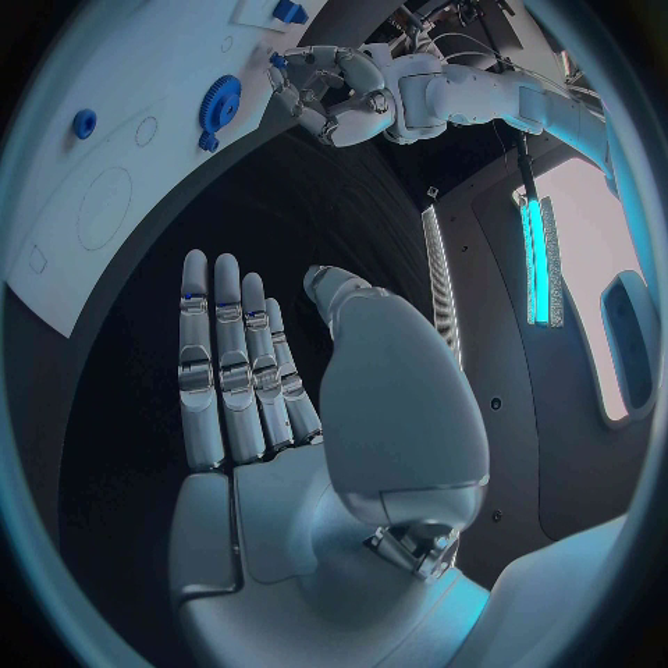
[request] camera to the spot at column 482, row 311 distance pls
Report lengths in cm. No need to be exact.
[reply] About 149 cm from the camera.
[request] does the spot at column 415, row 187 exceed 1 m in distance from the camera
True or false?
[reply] true
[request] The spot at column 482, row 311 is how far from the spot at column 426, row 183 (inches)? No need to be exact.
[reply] I'd say 70 in.
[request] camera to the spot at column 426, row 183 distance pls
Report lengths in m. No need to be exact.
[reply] I'd estimate 2.23 m.
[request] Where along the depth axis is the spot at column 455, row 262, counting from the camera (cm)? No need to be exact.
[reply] 190 cm or so.
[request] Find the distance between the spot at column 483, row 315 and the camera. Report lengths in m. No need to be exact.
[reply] Depth: 1.47 m.
